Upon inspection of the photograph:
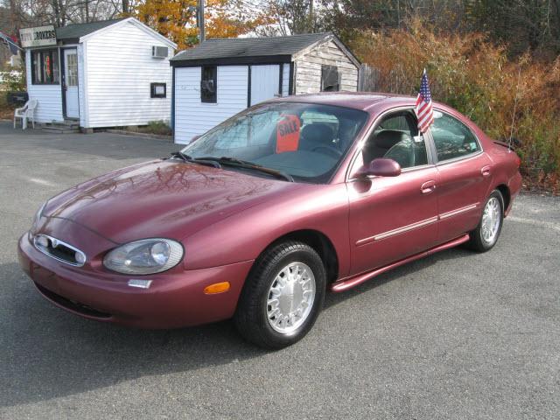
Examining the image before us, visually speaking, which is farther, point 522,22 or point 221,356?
point 522,22

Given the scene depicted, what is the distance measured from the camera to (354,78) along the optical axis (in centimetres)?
1485

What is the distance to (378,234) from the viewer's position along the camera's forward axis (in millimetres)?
3930

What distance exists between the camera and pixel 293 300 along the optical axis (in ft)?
11.1

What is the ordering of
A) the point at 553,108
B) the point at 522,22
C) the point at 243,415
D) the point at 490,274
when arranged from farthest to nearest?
the point at 522,22 → the point at 553,108 → the point at 490,274 → the point at 243,415

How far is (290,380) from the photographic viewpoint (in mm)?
3064

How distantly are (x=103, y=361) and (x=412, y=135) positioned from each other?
2923 millimetres

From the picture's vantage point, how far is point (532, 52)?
53.3 ft

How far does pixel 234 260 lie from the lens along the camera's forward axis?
3.05 meters

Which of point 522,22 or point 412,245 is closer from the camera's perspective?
point 412,245

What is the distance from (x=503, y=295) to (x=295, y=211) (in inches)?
86.0

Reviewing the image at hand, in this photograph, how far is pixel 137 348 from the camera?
334cm

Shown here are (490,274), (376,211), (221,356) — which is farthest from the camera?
(490,274)

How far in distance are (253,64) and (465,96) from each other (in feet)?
17.3

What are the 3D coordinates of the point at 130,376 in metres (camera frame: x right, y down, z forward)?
(-0.83, 0.93, 3.03)

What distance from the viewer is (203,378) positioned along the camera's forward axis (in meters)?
3.05

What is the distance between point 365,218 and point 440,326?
0.94 m

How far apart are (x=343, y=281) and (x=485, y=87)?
8482 mm

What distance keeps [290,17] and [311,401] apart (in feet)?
94.9

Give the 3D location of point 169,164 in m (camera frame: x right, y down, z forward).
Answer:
(-0.86, -0.35, 4.23)

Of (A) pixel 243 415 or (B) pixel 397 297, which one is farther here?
(B) pixel 397 297

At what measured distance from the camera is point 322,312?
399cm

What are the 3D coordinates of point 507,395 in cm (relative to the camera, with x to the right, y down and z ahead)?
(126, 103, 300)
